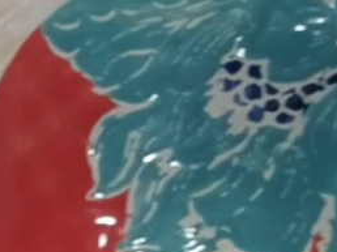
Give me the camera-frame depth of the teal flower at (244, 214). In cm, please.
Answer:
Its depth is about 24.2 cm.
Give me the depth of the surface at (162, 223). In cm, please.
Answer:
Its depth is about 24.8 cm.
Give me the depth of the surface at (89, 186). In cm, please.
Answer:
Its depth is about 25.8 cm.
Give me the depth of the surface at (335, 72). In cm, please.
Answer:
Its depth is about 24.8 cm.
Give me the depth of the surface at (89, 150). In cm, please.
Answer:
Its depth is about 26.2 cm.
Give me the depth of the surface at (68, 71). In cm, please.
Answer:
Its depth is about 26.8 cm.
